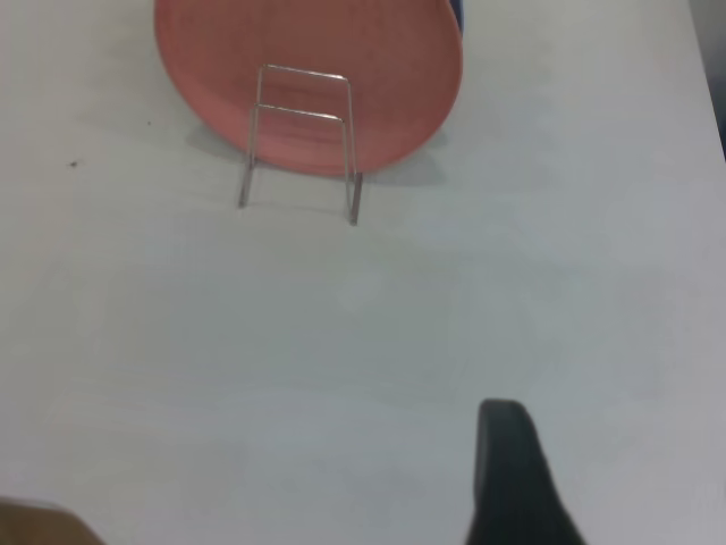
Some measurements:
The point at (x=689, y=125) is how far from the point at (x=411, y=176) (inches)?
9.8 in.
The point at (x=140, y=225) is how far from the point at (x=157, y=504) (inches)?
7.7 in.
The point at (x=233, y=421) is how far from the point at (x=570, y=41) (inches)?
17.9 in.
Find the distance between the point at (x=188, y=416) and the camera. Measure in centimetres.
42.5 cm.
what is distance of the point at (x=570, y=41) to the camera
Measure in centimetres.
63.2 cm.
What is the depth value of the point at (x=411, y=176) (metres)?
0.537 m.
